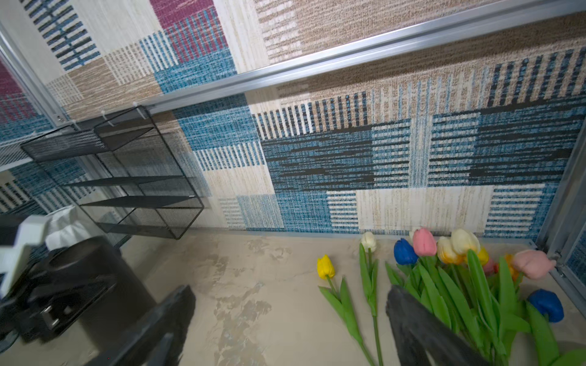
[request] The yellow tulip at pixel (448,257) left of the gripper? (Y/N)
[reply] N
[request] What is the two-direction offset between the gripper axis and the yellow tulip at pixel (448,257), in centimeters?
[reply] right: 27.5 centimeters, then down: 18.0 centimeters
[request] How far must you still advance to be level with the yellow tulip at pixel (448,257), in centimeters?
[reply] ~19.5 centimeters
